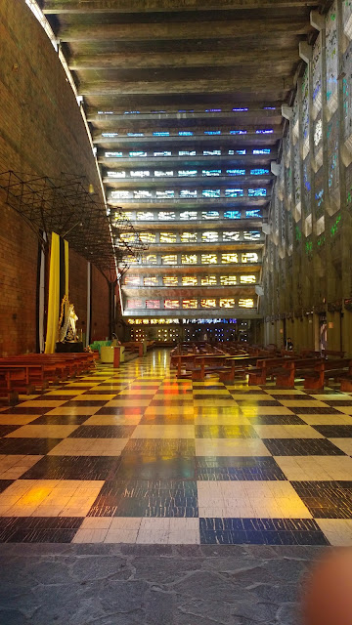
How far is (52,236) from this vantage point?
15.5 metres

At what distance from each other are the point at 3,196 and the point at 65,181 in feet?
23.0

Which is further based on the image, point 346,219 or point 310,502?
point 346,219

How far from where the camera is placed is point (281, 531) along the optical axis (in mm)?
2783

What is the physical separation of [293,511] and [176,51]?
78.2ft

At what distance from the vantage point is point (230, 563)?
7.85 feet

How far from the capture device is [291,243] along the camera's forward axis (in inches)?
992

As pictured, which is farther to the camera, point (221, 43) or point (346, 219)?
point (221, 43)

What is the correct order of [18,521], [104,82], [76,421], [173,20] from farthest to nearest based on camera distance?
[104,82], [173,20], [76,421], [18,521]

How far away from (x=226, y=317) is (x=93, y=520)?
114 feet

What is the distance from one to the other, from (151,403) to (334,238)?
12477mm

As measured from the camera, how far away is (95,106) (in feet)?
90.1

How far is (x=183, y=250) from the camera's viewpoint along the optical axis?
36.6m

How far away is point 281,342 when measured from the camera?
1132 inches

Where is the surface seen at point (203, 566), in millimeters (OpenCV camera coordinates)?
(152, 1392, 2367)

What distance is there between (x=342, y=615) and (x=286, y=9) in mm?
23204

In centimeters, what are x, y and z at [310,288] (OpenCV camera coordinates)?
(665, -118, 2142)

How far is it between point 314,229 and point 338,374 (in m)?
10.8

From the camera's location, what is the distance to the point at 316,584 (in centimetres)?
218

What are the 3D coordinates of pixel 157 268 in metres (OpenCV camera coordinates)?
(-1.52, -3.75, 36.47)

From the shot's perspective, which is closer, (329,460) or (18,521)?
(18,521)

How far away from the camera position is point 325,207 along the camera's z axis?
17.8 meters

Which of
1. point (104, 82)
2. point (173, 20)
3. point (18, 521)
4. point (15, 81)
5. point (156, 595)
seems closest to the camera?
point (156, 595)
